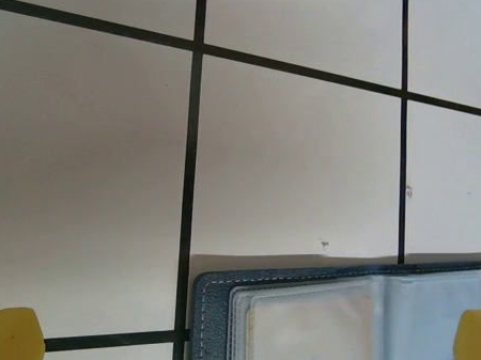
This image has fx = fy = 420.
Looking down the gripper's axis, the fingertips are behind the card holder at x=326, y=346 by four centimetres.
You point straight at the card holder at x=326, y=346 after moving three centimetres to the right and five centimetres down.
